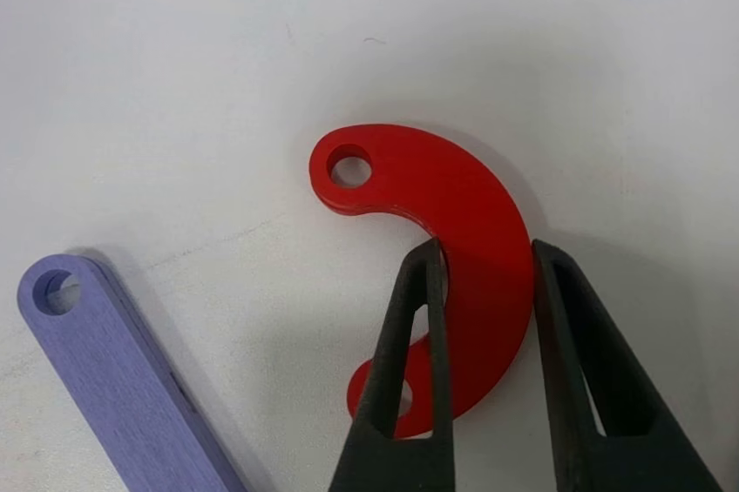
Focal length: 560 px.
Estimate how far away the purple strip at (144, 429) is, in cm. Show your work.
Real span ≈ 2.0 cm
Edges: (106, 453), (191, 401)
Span in pixels = sqrt((191 - 106)^2 + (453 - 401)^2) = 100 px
Depth = focal length * real span / span in pixels = 560 * 2.0 / 100 = 11.2 cm
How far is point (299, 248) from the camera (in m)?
0.128
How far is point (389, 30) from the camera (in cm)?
13.3
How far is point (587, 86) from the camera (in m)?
0.130
